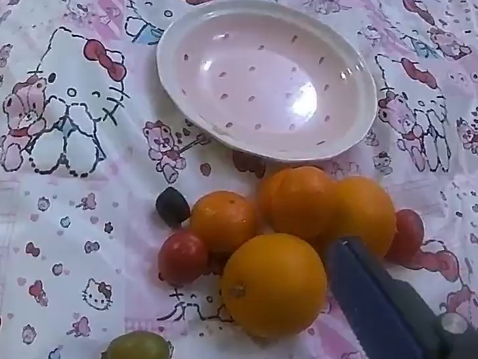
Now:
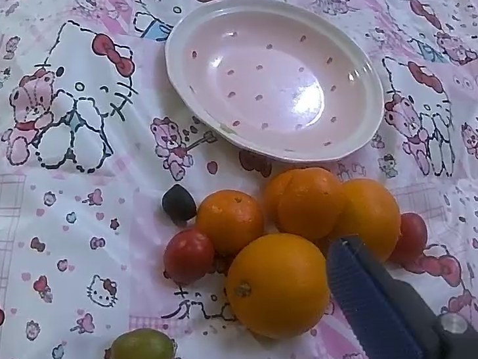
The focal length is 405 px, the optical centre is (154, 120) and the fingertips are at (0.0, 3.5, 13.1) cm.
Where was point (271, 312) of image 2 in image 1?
[267, 312]
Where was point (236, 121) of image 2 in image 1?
[229, 122]
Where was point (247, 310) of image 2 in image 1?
[243, 310]
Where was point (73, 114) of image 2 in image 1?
[65, 120]
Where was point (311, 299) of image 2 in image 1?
[306, 297]
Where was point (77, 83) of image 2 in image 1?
[69, 88]
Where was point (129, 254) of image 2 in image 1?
[123, 258]
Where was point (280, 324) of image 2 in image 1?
[276, 324]
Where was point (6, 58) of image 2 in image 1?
out of view
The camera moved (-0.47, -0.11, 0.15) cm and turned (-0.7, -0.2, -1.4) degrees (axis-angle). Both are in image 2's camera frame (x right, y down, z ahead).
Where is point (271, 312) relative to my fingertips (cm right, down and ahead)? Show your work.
In image 1: (267, 312)
Lens distortion: too large to triangulate
Depth by eye ~ 19.6 cm
Right of the camera ~ 6.4 cm
Down from the camera ~ 10.5 cm
Offset = (right, down, depth) - fingertips = (6.4, 10.5, 19.6) - (0.0, 3.5, 13.1) = (6.4, 7.0, 6.5) cm
Between the fingers? no
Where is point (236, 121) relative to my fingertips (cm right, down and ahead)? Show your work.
In image 1: (229, 122)
Lens distortion: small
Corrected for the turn = (229, 122) rotated by (0.7, 0.2, 1.4) degrees = (230, 119)
Disparity in x = 230 - 236 = -6 px, too small to triangulate
Depth by eye ~ 32.5 cm
Right of the camera = (x - centre x) * depth / focal length = (236 - 154) * 32.5 / 405 = 6.6 cm
Down from the camera = (y - centre y) * depth / focal length = (121 - 120) * 32.5 / 405 = 0.1 cm
Offset = (right, down, depth) - fingertips = (6.6, 0.1, 32.5) - (0.0, 3.5, 13.1) = (6.6, -3.4, 19.4) cm
Between the fingers? no
